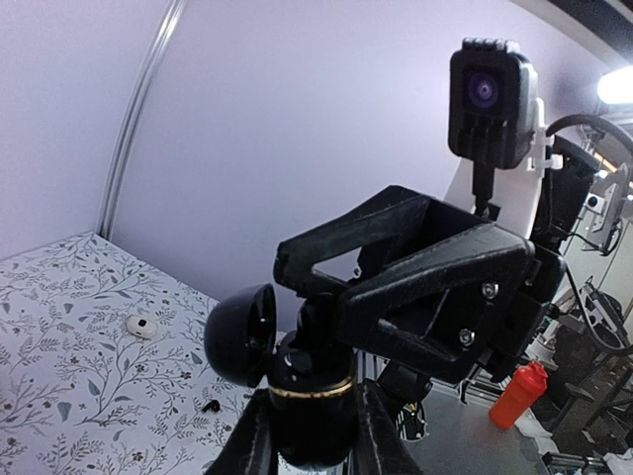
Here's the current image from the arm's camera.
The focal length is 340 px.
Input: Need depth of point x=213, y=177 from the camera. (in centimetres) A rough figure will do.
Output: I'd say 74 centimetres.
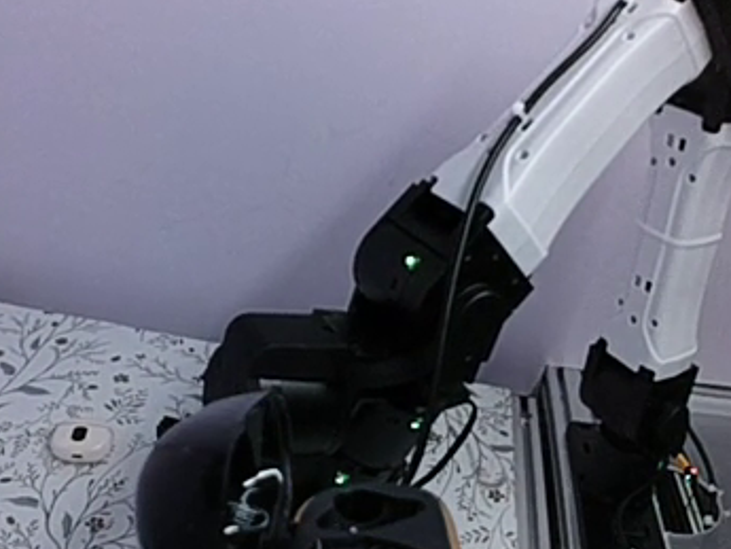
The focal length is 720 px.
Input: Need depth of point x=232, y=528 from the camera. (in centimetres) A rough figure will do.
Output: I'd say 7 centimetres.
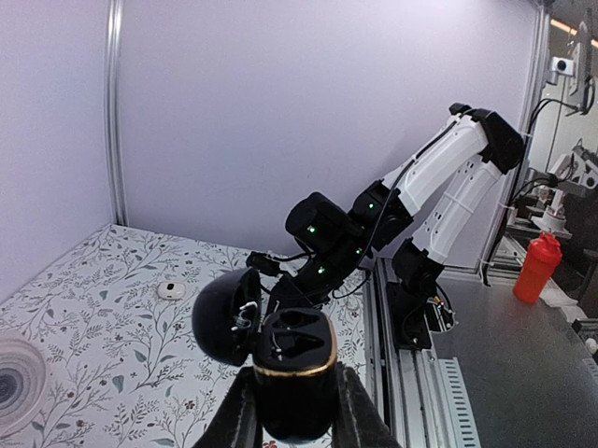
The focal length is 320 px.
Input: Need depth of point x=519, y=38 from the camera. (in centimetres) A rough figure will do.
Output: I'd say 52 centimetres.
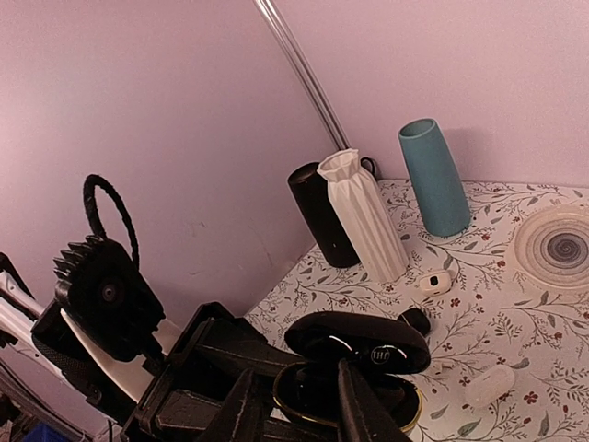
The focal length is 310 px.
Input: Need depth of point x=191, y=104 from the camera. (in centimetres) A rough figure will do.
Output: I'd say 63 centimetres.
